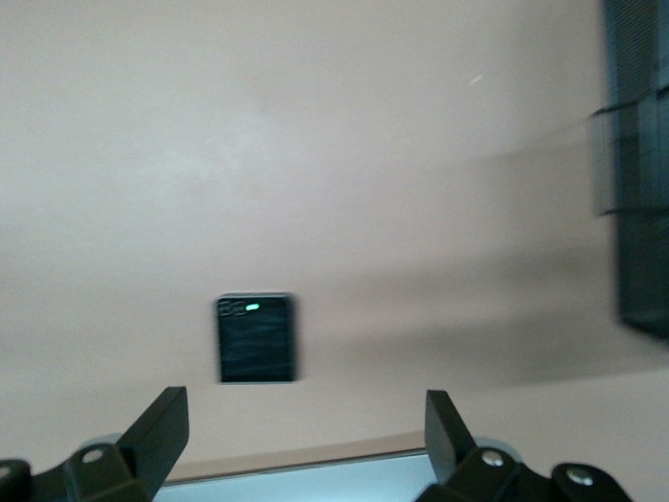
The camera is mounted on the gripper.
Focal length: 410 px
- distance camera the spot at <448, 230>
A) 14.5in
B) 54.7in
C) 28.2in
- A
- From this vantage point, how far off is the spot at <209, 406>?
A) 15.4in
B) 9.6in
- A
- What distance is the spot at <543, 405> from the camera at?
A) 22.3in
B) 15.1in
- B
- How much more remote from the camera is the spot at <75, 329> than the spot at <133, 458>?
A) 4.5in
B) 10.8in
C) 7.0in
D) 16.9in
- B
